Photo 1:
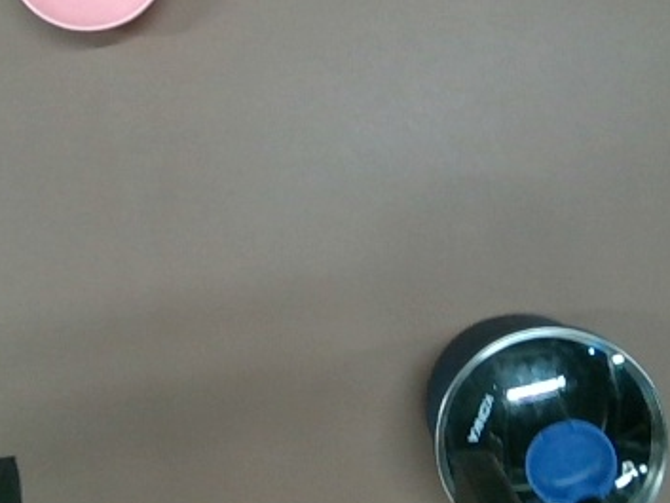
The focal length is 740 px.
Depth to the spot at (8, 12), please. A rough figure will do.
Along the camera's viewing axis, the spot at (8, 12) is 613 mm out.
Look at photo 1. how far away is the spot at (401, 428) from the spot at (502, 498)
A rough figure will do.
The spot at (401, 428) lies at a distance from the spot at (502, 498) of about 531 mm.
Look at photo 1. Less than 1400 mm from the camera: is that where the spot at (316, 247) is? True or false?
True.
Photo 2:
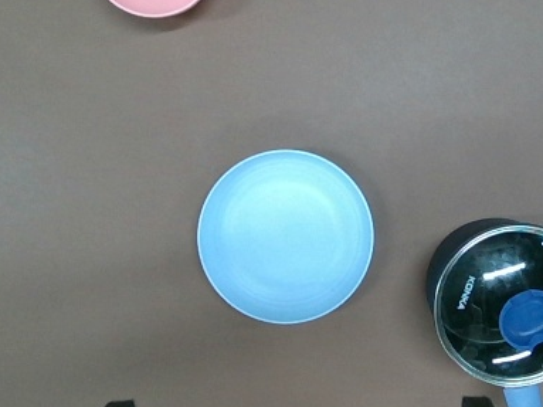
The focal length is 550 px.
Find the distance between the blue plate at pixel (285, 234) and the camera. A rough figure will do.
The depth at the blue plate at pixel (285, 234) is 634 mm.
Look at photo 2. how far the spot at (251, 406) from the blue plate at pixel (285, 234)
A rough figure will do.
Going straight from the spot at (251, 406) to the blue plate at pixel (285, 234) covers 217 mm.
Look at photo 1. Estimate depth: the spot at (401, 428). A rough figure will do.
The z-distance from the camera to the spot at (401, 428) is 652 mm.
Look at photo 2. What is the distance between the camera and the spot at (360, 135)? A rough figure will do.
The camera is separated from the spot at (360, 135) by 630 mm.
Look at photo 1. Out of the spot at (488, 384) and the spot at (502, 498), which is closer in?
Of the spot at (488, 384) and the spot at (502, 498), the one in front from the camera's view is the spot at (502, 498).
